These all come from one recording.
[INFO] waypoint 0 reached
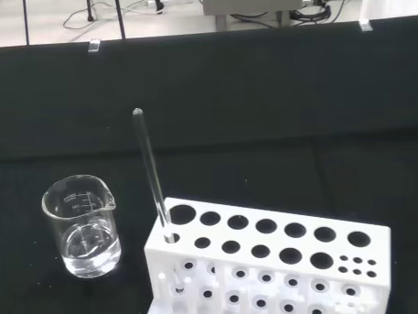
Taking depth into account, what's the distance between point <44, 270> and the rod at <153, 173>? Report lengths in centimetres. 24.1 centimeters.
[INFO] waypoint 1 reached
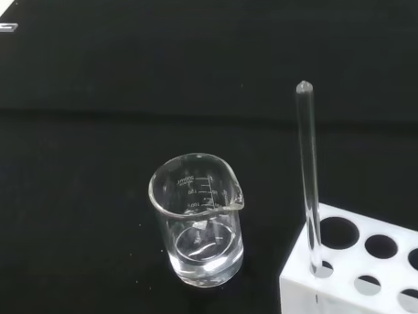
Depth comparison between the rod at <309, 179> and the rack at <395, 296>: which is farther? The rack.
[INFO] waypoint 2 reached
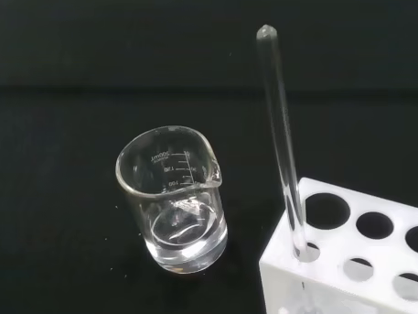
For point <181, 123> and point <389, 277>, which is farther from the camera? Point <181, 123>.
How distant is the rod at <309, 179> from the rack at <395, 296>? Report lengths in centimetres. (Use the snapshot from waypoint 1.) 10.9 centimeters.
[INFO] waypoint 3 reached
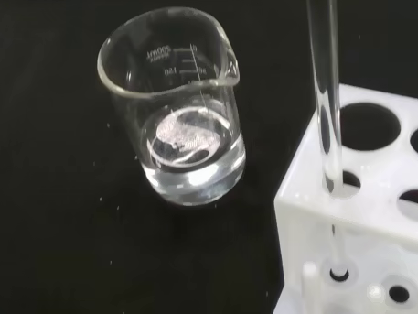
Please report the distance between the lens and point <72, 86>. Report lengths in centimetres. 42.5 centimeters.
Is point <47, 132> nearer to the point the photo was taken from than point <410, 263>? No.
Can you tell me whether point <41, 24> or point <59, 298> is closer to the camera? Point <59, 298>.
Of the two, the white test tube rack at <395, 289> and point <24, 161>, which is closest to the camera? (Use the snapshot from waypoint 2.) The white test tube rack at <395, 289>.
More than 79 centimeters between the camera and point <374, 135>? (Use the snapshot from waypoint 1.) No.
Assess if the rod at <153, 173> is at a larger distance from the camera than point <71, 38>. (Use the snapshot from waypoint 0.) No.
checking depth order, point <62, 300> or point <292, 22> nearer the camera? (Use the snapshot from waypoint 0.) Point <62, 300>.
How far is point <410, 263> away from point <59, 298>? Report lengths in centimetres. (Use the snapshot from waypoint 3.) 19.1 centimeters.
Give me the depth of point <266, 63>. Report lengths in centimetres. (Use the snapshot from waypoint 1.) 68.9 centimeters.
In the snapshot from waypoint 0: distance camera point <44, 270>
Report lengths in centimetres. 63.6 centimeters.
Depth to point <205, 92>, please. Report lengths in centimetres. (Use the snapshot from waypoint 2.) 57.6 centimeters.
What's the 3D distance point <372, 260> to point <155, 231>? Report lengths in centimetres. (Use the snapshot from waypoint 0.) 20.7 centimeters.
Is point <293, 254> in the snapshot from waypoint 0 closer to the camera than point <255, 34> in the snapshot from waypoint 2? Yes.
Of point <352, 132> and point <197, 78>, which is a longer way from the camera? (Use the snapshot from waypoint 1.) Point <197, 78>.
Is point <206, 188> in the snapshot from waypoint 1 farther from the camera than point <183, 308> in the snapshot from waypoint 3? Yes.
